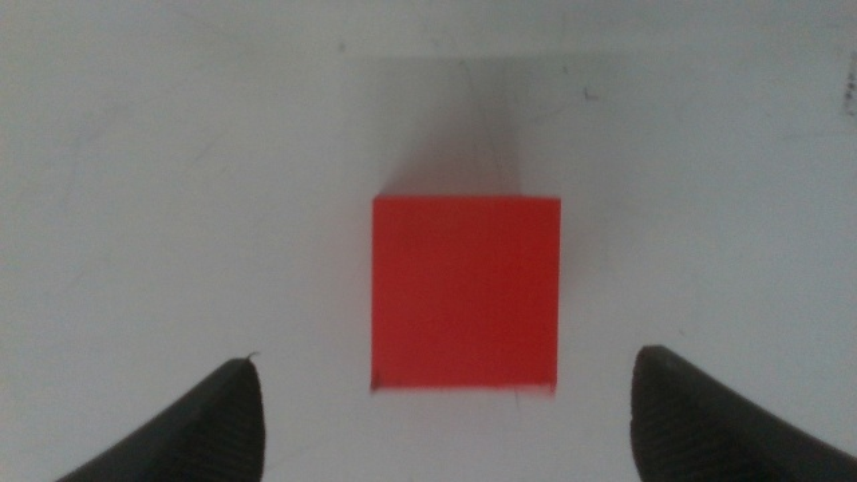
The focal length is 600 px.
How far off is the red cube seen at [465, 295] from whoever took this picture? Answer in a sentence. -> I'd estimate 15.0 cm.
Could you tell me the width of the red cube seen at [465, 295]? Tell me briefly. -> Looks like 4.7 cm.
